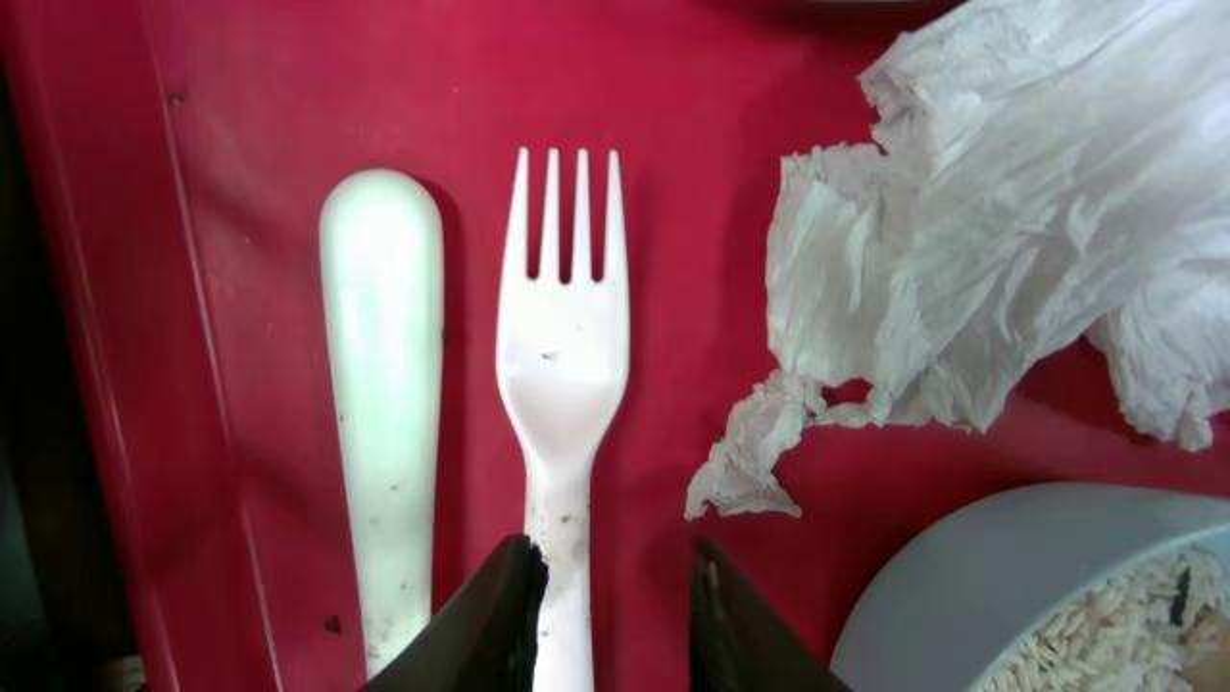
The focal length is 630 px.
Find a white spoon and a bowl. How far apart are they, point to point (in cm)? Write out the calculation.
White spoon: pixel (381, 247), depth: about 10.9 cm
Bowl: pixel (1013, 556), depth: about 9.9 cm
Offset in the image plane: about 11.7 cm
Depth offset = 10.9 - 9.9 = 1.0 cm
Distance = sqrt(offset in the image plane^2 + depth offset^2) = sqrt(11.7^2 + 1.0^2) = 11.7 cm
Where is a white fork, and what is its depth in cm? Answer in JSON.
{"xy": [562, 329], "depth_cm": 12.0}
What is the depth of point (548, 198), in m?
0.119
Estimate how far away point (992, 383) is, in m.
0.111
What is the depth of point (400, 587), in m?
0.116
